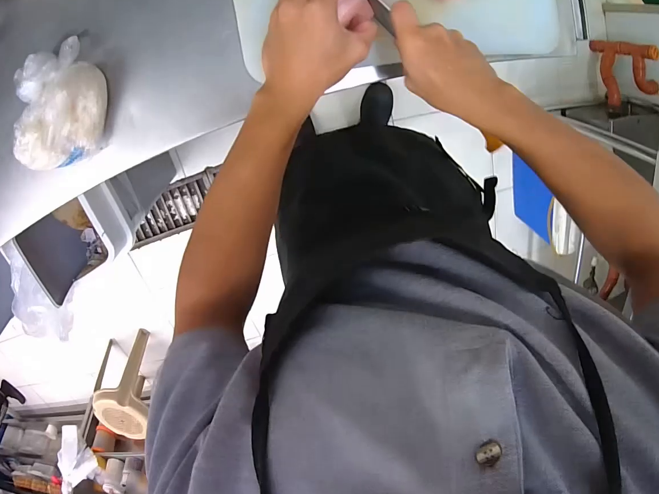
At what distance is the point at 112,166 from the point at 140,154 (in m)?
0.046

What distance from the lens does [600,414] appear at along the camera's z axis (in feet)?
0.371

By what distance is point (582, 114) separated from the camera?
119.8 cm

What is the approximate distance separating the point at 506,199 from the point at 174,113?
1.468 meters

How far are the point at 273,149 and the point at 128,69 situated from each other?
0.255m

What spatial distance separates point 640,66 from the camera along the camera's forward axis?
34.36 inches

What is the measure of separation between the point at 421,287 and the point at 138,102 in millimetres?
386

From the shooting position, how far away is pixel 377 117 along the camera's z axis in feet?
3.861

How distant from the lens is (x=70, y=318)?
719 millimetres

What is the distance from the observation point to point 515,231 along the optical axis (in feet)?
4.988

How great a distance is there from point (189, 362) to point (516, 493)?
0.227 meters

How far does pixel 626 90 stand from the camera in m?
1.011

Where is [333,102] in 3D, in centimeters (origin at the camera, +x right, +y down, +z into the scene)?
(0.5, -51.4, 118.4)

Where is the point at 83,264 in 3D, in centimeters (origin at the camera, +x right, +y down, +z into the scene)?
(-63.2, 4.3, 73.4)

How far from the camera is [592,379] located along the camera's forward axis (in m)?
0.128

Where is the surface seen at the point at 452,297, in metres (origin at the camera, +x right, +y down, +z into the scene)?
(0.076, 0.032, 0.209)

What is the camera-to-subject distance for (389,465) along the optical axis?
0.457 ft
